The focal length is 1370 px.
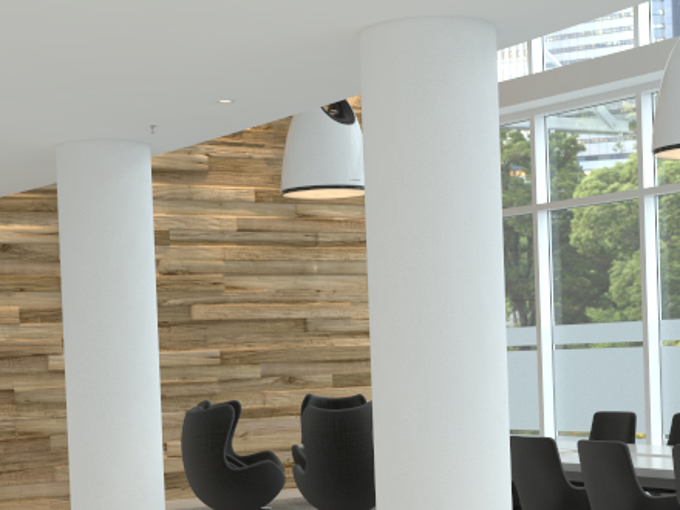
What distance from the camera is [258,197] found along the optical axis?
16021 mm

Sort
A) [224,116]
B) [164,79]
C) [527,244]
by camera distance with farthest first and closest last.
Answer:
[527,244] > [224,116] > [164,79]

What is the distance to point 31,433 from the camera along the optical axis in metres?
14.4

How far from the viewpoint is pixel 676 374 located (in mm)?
14332

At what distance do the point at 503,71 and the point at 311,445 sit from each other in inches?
262

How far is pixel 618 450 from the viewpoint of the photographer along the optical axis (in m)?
8.26

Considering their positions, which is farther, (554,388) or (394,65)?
(554,388)

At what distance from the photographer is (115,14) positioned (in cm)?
620

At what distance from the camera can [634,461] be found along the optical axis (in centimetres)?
947

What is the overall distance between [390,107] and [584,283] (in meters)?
9.39

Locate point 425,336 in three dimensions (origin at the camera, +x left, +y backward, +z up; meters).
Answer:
(-0.40, -6.30, -0.37)

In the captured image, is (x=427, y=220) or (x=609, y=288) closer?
(x=427, y=220)

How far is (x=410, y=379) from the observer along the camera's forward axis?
20.7ft

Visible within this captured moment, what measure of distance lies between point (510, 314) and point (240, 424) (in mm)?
3483

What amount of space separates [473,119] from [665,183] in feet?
28.2

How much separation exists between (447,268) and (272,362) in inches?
386

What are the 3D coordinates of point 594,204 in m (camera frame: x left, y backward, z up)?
(-2.84, -15.34, 0.55)

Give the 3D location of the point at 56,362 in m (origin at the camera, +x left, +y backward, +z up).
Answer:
(3.01, -14.59, -1.15)

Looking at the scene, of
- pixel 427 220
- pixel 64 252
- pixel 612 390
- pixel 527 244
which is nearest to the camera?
pixel 427 220

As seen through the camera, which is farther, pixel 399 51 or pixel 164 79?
pixel 164 79

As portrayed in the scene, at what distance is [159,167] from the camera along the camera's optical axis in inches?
607

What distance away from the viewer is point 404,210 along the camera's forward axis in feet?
20.9

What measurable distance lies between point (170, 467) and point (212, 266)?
2320mm
